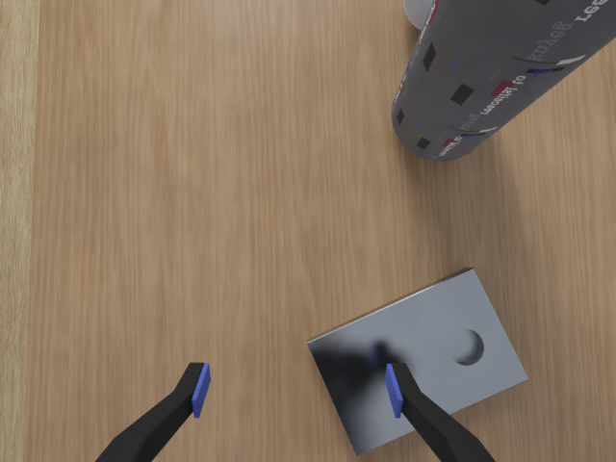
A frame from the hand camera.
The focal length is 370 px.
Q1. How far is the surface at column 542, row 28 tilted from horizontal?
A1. around 90°

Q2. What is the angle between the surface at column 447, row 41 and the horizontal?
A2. around 90°

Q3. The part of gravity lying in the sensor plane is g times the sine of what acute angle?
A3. around 6°

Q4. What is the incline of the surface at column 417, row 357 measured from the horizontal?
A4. around 0°

